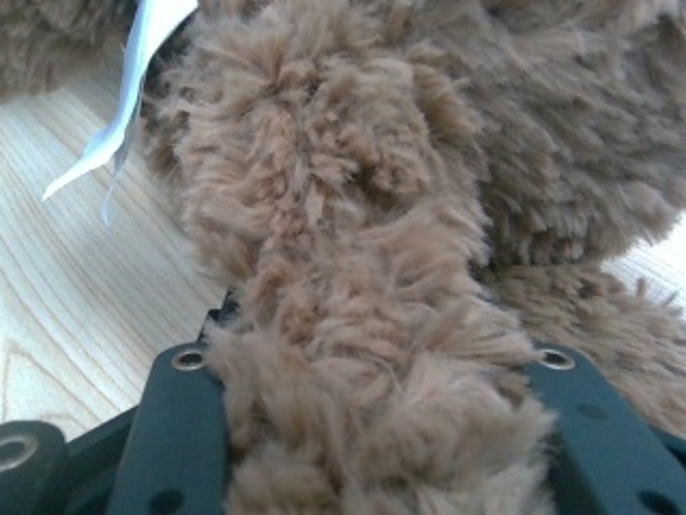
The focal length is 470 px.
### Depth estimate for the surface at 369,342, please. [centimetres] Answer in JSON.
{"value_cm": 6.7}

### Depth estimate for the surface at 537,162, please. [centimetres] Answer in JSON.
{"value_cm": 9.1}

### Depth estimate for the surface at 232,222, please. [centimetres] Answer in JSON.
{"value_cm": 7.7}

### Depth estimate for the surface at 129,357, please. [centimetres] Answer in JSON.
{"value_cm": 13.9}

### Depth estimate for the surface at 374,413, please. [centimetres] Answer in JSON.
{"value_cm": 6.2}

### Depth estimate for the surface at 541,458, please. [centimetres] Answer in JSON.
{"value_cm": 6.2}

